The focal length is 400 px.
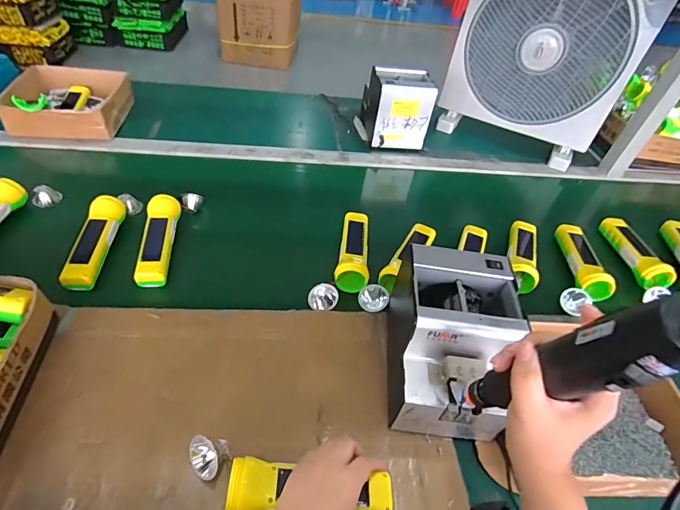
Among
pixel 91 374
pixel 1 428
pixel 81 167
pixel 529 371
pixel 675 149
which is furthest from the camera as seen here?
pixel 675 149

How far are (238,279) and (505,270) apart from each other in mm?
735

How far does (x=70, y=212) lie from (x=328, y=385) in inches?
24.28

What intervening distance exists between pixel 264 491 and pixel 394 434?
0.555ft

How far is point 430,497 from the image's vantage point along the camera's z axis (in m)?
0.438

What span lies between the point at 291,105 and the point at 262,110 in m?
0.076

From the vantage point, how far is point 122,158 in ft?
2.636

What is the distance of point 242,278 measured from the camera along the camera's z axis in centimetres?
105.4

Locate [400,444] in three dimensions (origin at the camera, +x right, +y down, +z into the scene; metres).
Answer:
(0.070, 0.223, 0.473)

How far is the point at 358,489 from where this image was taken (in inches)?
14.56

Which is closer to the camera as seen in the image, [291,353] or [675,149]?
[291,353]

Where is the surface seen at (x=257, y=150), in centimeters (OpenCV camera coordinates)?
(-18.0, -22.7, 86.5)

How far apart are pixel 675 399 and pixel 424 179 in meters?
0.820

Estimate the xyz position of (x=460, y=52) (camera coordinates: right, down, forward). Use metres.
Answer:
(0.280, -0.471, 0.942)

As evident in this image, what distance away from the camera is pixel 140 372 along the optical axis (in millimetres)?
494

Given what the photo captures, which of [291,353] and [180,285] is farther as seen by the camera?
[180,285]

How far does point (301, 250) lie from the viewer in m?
1.082

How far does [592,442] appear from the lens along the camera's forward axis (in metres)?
0.497

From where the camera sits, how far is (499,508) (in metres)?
0.361

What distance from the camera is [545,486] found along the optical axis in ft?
1.009

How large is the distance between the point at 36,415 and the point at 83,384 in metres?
0.053

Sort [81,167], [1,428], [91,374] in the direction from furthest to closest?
[81,167] → [91,374] → [1,428]

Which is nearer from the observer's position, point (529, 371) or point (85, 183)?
point (529, 371)
